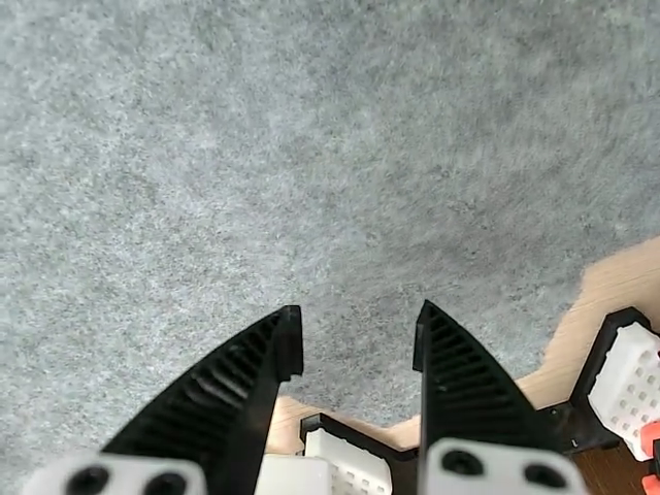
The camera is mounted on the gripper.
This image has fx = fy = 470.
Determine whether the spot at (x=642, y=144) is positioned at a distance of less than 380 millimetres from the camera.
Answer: yes
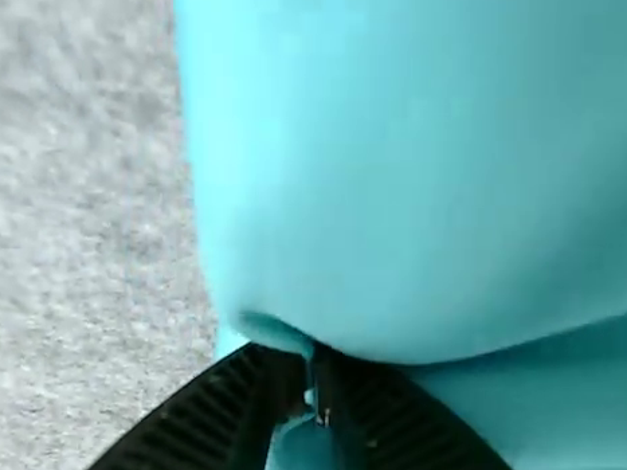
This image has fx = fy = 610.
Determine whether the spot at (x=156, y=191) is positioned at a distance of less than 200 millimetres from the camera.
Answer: yes
